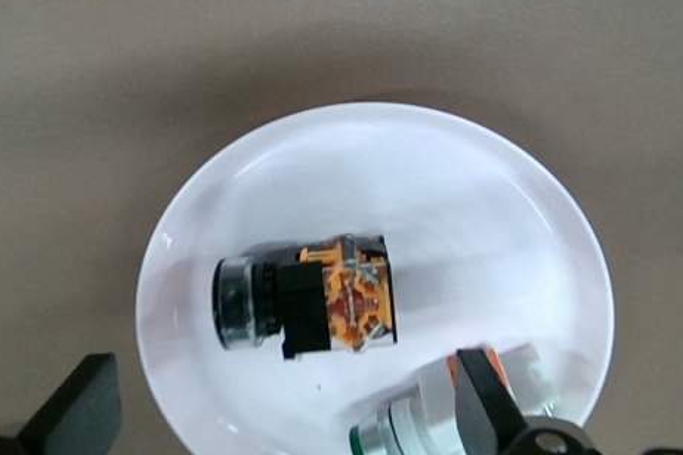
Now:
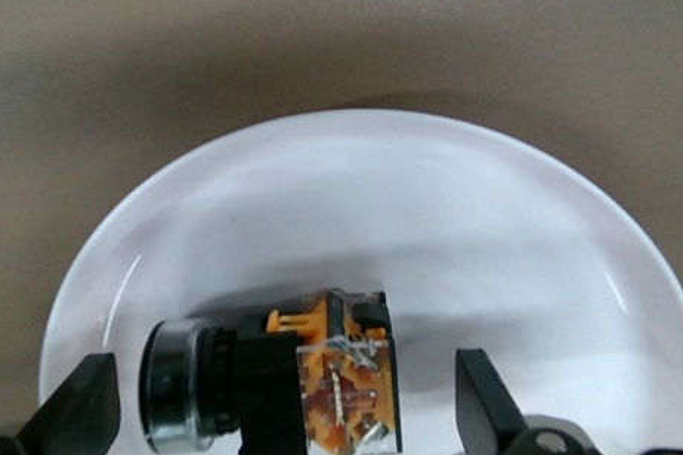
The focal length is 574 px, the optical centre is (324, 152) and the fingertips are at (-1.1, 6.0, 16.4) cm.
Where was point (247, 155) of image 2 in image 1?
[282, 138]
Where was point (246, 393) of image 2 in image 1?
[287, 302]
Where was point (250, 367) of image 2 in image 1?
[290, 283]
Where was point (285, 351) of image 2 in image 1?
[314, 273]
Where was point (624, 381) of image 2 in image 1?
[559, 300]
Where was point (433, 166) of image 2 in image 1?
[418, 143]
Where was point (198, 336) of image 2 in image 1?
[251, 267]
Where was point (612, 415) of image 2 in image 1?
[552, 325]
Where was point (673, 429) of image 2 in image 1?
[593, 331]
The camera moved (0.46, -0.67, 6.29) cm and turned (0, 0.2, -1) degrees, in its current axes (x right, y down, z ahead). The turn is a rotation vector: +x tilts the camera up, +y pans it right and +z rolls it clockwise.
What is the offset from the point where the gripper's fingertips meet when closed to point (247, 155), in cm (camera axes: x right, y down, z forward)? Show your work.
Match in image 1: (282, 138)
Lens distortion: small
With the camera's turn undone = (282, 138) rotated by (0, -0.2, 1) degrees = (280, 137)
Disparity in x = 280 - 247 = 33 px
Pixels from centre = 280 - 324 = -44 px
Depth = (focal length * move right - pixels from centre * move ahead) / disparity = (574 * 0.46 - (-44) * 6.29) / 33 = (264.04 - (-276.76)) / 33 = 540.8 / 33 = 16.4 cm
Right of the camera = (x - centre x) * depth / focal length = (247 - 324) * 16.4 / 574 = -2.2 cm
Down from the camera = (y - centre y) * depth / focal length = (155 - 152) * 16.4 / 574 = 0.1 cm
Offset = (right, down, depth) - fingertips = (-2.2, 0.1, 16.4) - (-1.1, 6.0, 16.4) = (-1.1, -5.9, 0.0) cm
Is that point where the fingertips would close? no
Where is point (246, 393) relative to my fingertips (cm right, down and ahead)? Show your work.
Match in image 1: (287, 302)
Lens distortion: small
With the camera's turn undone = (287, 302) rotated by (0, -0.2, 1) degrees = (282, 301)
Disparity in y = 301 - 393 = -92 px
Pixels from centre = 301 - 152 = 149 px
Depth = (focal length * move down - pixels from centre * move ahead) / disparity = (574 * (-0.67) - 149 * 6.29) / (-92) = (-384.58 - 937.21) / (-92) = -1321.79 / (-92) = 14.4 cm
Right of the camera = (x - centre x) * depth / focal length = (246 - 324) * 14.4 / 574 = -2.0 cm
Down from the camera = (y - centre y) * depth / focal length = (393 - 152) * 14.4 / 574 = 6.0 cm
Offset = (right, down, depth) - fingertips = (-2.0, 6.0, 14.4) - (-1.1, 6.0, 16.4) = (-0.9, 0.0, -2.0) cm
Is that point where the fingertips would close? yes
